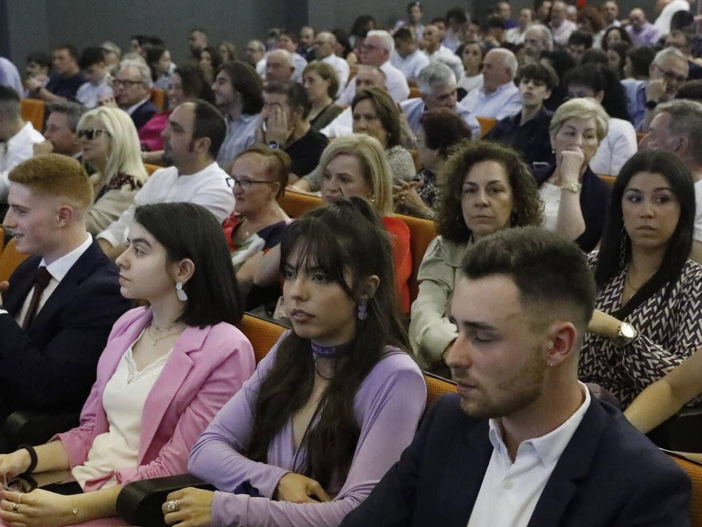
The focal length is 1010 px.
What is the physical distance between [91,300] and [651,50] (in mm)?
5989

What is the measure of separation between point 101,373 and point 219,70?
381 cm

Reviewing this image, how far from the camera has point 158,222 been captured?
235cm

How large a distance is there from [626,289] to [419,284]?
2.36ft

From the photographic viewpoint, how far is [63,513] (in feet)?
6.68

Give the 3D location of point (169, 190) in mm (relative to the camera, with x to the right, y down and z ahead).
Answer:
(-762, -307, 4316)

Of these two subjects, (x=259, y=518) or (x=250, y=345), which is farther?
(x=250, y=345)

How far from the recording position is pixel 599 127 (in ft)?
13.8

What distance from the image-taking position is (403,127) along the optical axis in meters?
4.95

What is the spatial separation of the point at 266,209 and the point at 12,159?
2.34 metres

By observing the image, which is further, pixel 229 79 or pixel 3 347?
pixel 229 79

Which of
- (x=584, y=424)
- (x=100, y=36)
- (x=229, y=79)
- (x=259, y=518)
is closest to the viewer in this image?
(x=584, y=424)

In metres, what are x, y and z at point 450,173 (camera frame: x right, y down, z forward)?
(0.29, -0.26, 2.99)

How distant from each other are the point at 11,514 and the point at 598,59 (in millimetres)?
6028

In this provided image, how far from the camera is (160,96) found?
26.6ft

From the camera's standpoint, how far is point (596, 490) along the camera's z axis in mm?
1437

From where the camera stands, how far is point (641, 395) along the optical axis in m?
2.18

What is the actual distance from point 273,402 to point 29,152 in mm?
3853

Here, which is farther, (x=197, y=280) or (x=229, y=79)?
(x=229, y=79)

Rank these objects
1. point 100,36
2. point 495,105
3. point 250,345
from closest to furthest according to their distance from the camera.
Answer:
point 250,345
point 495,105
point 100,36

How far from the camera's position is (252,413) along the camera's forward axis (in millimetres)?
2058

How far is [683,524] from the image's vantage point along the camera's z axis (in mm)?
1410

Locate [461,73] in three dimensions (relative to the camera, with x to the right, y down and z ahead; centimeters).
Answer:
(106, -182, 972)
